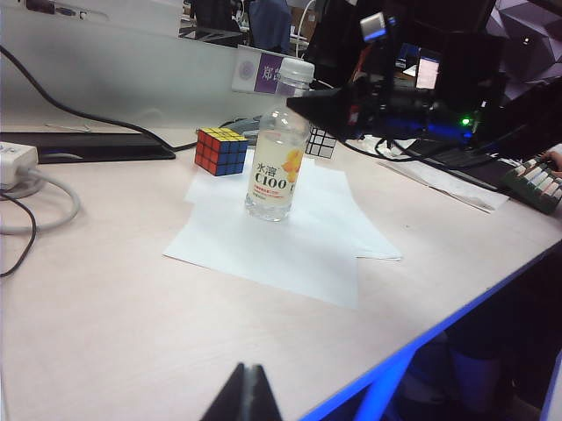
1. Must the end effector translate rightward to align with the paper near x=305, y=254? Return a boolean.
True
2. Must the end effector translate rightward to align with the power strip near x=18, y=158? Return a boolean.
False
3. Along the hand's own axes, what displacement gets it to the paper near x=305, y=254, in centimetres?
2.6 centimetres to the right / 19.7 centimetres down / 32.8 centimetres forward.
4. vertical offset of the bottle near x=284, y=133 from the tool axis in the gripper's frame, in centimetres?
7.0 centimetres down.
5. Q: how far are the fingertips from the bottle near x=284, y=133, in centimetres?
~40.4 centimetres.
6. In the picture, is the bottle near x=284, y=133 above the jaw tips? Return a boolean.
True.
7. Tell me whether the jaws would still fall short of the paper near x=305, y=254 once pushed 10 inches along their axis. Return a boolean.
True
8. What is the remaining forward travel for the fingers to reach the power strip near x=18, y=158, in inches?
~13.0 inches.
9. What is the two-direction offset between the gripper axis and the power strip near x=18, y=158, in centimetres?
27.8 centimetres to the left / 7.6 centimetres down.
